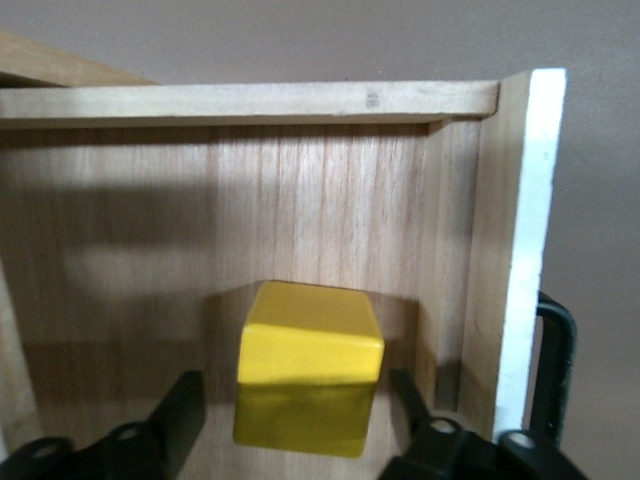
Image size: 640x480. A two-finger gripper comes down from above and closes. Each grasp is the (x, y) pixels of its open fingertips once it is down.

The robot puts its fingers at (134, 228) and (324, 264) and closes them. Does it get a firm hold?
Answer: No

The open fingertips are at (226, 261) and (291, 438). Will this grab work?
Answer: Yes

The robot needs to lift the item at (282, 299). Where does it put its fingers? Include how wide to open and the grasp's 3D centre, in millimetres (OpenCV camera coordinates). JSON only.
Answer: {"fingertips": [[223, 345], [393, 361]], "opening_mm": 74, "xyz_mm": [-6, 48, 167]}

